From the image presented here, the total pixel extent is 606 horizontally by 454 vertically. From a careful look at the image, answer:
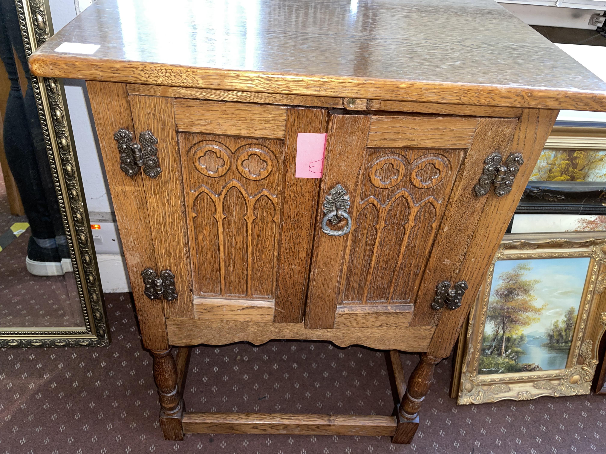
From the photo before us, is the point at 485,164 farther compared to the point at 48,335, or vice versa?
the point at 48,335

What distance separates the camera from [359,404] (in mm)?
1750

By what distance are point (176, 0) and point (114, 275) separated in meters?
1.23

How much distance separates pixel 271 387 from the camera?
1.78m

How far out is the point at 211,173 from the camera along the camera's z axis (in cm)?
99

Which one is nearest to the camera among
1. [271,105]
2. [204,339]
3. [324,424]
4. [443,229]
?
[271,105]

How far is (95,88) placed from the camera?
0.88 m

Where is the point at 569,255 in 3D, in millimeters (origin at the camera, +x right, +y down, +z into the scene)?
(926, 99, 1697)

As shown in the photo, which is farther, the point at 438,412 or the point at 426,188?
the point at 438,412

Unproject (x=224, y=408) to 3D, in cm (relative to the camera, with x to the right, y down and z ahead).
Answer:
(-27, 63, 169)

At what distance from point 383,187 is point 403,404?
856 millimetres

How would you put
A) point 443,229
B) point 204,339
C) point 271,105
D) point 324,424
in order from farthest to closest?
point 324,424 → point 204,339 → point 443,229 → point 271,105

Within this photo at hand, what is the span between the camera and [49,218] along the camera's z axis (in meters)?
1.63

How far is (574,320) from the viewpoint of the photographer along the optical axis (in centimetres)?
178

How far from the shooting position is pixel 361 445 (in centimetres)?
163

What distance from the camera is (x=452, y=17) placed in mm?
1261

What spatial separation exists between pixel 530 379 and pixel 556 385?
11 centimetres

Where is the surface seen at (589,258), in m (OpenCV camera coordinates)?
(1.01, 0.11, 1.72)

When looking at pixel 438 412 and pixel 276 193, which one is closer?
pixel 276 193

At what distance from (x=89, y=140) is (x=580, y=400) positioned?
2.00 meters

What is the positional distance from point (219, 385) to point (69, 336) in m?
0.59

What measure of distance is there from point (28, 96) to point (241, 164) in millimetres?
851

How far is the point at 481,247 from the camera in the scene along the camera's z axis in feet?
3.72
